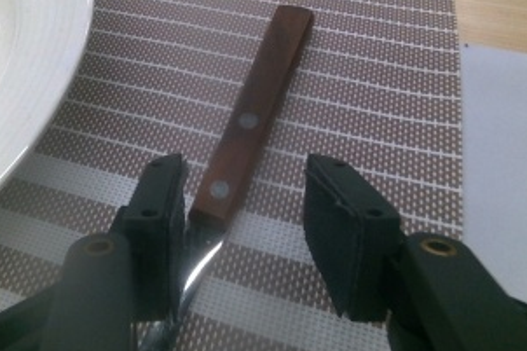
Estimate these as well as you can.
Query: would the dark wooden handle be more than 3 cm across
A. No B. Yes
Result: A.
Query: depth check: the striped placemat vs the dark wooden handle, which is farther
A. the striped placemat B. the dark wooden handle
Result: A.
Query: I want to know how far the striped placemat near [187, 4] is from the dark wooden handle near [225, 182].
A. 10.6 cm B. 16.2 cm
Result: A.
